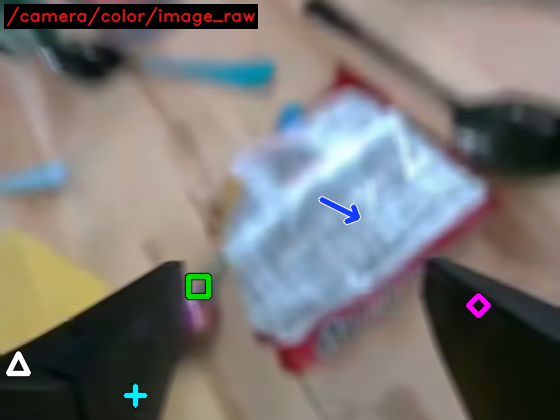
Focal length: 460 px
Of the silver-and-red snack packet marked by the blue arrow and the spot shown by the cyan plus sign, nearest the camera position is the spot shown by the cyan plus sign.
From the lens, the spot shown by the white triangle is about 6.1 centimeters away.
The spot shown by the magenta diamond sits 9.1 centimeters from the camera.
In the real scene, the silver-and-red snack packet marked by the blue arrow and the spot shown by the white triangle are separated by 13.2 centimeters, point to point.
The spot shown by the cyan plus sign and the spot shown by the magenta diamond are 6.7 centimeters apart.
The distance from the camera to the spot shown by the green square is 26.6 centimeters.
